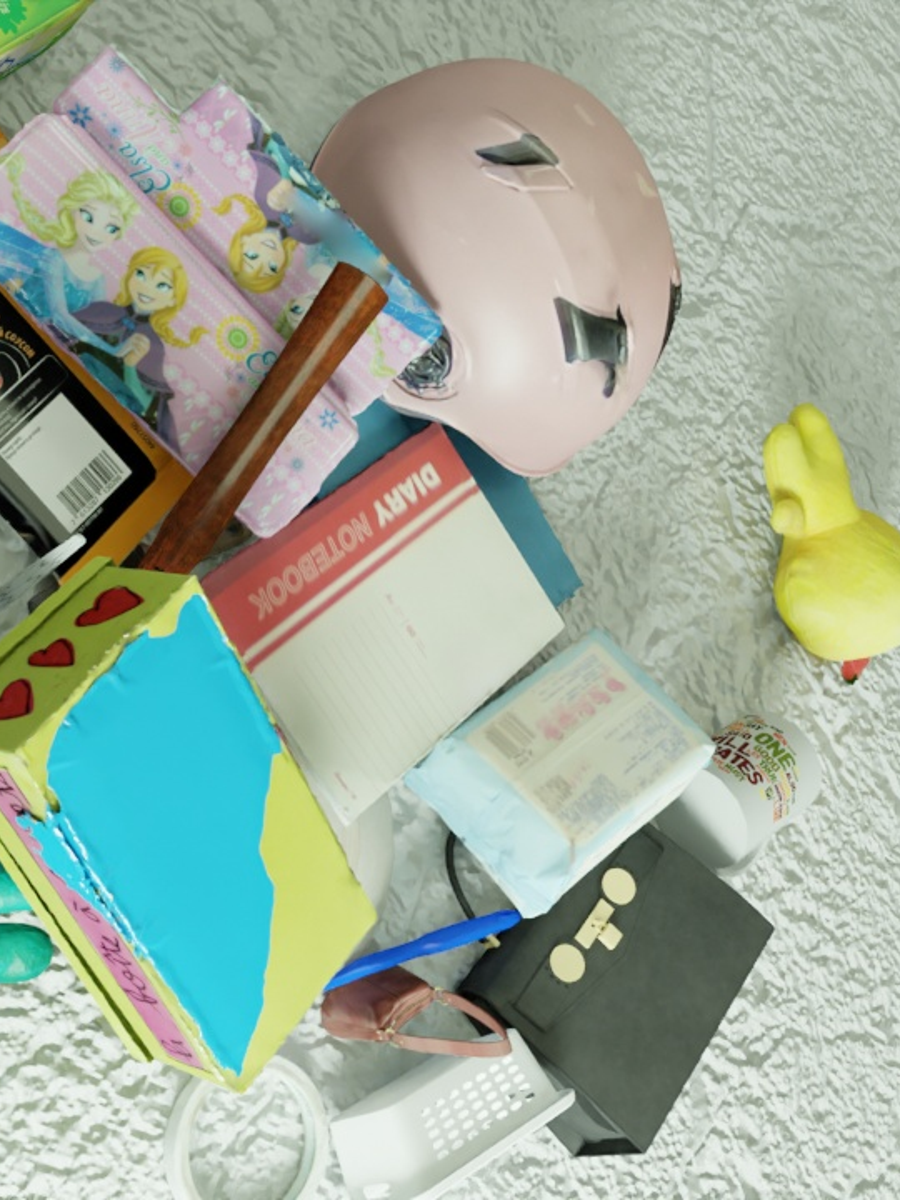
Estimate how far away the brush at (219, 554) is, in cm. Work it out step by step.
Edges: (36, 585), (257, 539)
Real span across the view ≈ 12.0 cm
Apparent span = √((257 − 36)² + (585 − 539)²) = 226 px
Focal length ≈ 1530 px
Distance from the camera = focal length × real span ÷ apparent span = 1530 × 12.0 ÷ 226 = 81.2 cm
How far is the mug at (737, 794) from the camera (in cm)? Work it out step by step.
Edges: (796, 726), (694, 856)
Real span across the view ≈ 11.0 cm
Apparent span = √((796 − 694)² + (856 − 726)²) = 165 px
Distance from the camera = focal length × real span ÷ apparent span = 1530 × 11.0 ÷ 165 = 102.0 cm
